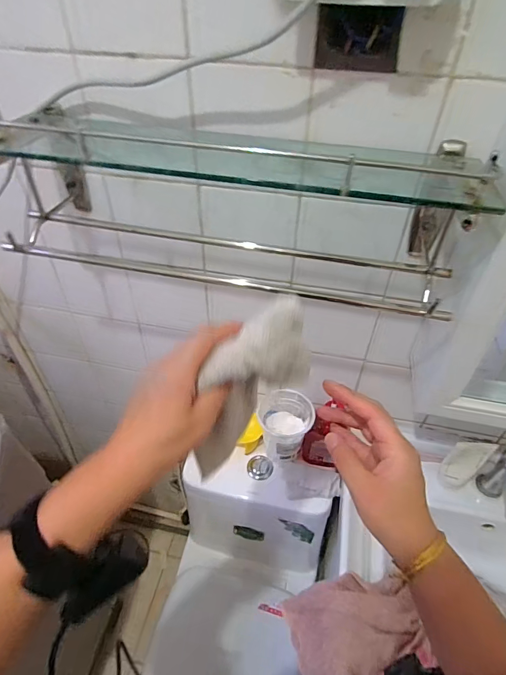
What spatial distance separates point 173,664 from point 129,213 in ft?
3.141

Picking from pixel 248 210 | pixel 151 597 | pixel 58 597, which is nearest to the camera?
pixel 58 597

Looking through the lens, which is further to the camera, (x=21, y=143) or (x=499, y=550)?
(x=499, y=550)

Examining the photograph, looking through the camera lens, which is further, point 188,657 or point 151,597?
point 151,597

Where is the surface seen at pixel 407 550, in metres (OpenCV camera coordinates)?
(0.123, 0.170, 0.314)

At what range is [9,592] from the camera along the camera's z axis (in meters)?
0.263

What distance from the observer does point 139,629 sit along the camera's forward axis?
52.49 inches

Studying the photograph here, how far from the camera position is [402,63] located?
442 mm

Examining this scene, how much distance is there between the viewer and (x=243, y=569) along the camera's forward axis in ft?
3.202

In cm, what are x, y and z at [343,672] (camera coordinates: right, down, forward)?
(13.6, 50.3, 59.2)

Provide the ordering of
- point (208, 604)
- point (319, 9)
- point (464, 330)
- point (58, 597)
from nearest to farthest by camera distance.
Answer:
1. point (58, 597)
2. point (319, 9)
3. point (464, 330)
4. point (208, 604)

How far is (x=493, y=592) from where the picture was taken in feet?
2.589

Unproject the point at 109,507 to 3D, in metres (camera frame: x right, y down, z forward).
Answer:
(-0.105, 0.124, 0.287)

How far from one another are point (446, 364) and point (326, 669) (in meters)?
0.496

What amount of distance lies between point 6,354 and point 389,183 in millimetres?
992

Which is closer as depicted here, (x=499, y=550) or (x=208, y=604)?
(x=499, y=550)

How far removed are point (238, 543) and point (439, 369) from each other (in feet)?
2.376

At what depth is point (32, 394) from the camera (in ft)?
3.771

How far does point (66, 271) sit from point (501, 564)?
1.077 meters

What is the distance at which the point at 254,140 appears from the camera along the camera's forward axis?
0.532 m

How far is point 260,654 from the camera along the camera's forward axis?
892 millimetres

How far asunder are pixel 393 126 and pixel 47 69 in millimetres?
504

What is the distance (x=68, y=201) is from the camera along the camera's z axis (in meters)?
0.643
